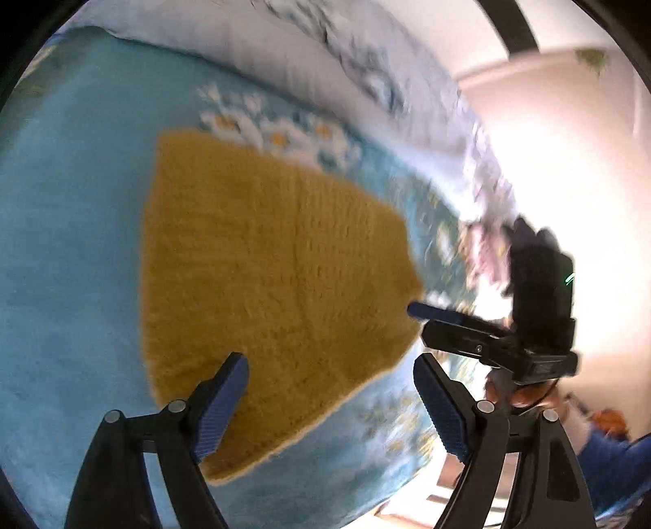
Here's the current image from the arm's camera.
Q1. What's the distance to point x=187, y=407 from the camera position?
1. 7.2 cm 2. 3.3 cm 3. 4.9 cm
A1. 1.

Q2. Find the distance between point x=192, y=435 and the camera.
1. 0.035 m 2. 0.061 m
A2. 2.

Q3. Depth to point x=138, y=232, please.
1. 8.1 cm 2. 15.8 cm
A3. 2.

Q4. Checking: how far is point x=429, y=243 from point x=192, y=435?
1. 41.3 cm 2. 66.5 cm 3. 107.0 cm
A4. 1.

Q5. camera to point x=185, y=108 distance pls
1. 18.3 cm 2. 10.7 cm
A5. 1.

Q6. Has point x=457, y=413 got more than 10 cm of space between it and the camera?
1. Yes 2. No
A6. 2.

